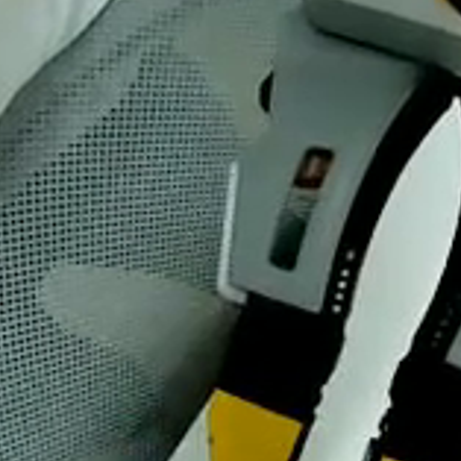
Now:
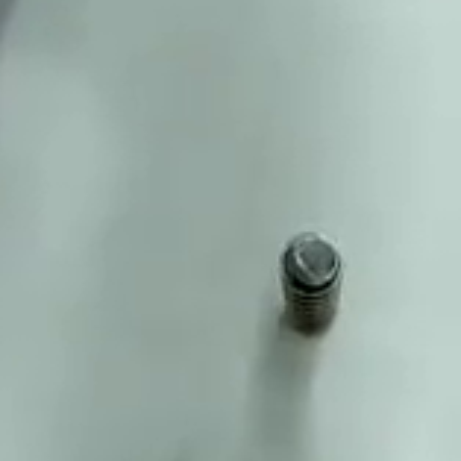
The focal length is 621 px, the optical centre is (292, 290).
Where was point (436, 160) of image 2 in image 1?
out of view
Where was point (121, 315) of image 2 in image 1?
hidden
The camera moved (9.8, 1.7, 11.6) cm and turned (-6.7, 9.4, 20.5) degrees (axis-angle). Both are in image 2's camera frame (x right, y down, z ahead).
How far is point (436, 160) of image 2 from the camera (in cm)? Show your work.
Match in image 1: out of view, so can't triangulate
Estimated depth ≈ 21.5 cm
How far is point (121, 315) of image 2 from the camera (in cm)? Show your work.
Match in image 1: hidden, so can't triangulate
Estimated depth ≈ 20.4 cm
